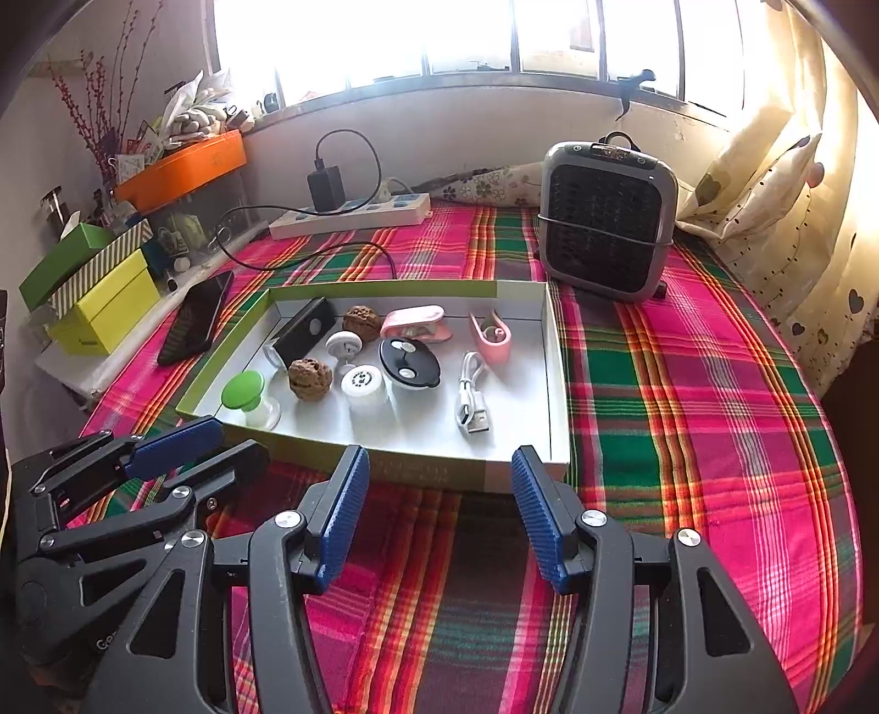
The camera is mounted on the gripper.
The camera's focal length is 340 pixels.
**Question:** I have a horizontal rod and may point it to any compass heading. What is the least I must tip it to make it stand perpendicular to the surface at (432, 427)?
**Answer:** About 90 deg

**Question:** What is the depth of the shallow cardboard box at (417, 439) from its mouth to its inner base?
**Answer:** About 34 mm

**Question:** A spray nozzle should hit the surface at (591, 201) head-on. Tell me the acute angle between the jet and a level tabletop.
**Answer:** About 4 deg

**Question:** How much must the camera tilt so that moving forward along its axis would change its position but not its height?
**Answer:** About 43 deg

